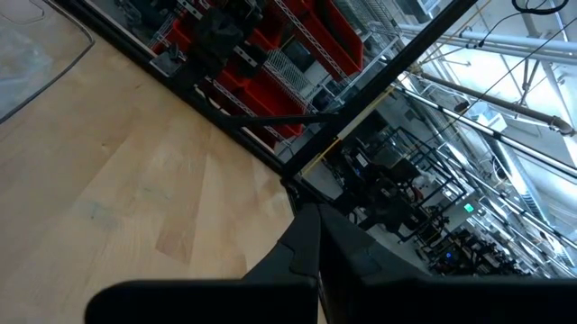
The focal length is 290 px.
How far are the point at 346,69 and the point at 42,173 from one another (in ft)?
5.12

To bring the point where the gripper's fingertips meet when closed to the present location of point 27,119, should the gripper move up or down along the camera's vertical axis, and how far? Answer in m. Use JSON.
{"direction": "up", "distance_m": 0.063}

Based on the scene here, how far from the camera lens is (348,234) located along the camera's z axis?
77 mm

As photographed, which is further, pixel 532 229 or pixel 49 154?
pixel 532 229

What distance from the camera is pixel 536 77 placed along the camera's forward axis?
3.64 meters

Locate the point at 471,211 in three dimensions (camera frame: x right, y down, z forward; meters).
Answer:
(2.651, 0.696, 4.250)

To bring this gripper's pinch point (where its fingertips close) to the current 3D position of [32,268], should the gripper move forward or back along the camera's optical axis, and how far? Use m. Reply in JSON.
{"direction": "forward", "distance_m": 0.084}

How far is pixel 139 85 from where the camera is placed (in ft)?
1.67

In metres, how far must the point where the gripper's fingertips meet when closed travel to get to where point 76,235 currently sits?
0.22

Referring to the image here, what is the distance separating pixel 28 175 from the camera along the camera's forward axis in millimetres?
238

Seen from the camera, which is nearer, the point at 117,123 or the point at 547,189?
the point at 117,123

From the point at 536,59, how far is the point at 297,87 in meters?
3.14

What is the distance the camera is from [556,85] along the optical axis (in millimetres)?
3490

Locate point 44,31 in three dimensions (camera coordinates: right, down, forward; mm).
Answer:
(-344, -187, 404)

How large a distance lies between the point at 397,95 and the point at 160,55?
417.8 cm

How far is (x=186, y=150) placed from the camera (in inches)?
18.63

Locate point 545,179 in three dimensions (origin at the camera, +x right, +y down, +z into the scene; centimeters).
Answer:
(379.6, 22.2, 428.8)

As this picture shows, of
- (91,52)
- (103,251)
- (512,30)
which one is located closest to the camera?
(103,251)

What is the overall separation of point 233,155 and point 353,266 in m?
0.57

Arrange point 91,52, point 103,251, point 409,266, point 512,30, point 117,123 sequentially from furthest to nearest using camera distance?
1. point 512,30
2. point 91,52
3. point 117,123
4. point 103,251
5. point 409,266

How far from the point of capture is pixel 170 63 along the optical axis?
2.150ft

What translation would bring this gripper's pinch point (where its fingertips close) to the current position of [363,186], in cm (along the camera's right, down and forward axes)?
(22.2, 5.1, 81.2)

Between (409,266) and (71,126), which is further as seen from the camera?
(71,126)

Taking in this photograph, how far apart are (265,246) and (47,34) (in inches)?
17.04

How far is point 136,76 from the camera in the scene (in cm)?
52.8

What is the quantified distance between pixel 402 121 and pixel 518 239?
2.54m

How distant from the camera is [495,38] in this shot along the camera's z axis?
3.50 m
